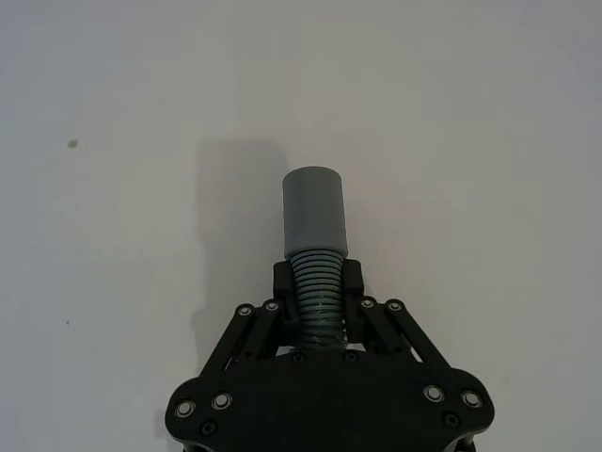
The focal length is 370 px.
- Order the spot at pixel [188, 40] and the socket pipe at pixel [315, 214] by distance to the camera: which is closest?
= socket pipe at pixel [315, 214]
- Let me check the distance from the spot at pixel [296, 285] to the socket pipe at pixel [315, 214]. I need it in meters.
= 0.035
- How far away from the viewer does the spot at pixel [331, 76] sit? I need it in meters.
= 0.225
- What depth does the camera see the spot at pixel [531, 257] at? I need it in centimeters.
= 18.8
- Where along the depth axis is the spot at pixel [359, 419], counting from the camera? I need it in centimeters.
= 9.7
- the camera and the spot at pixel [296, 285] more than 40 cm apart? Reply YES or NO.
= NO.
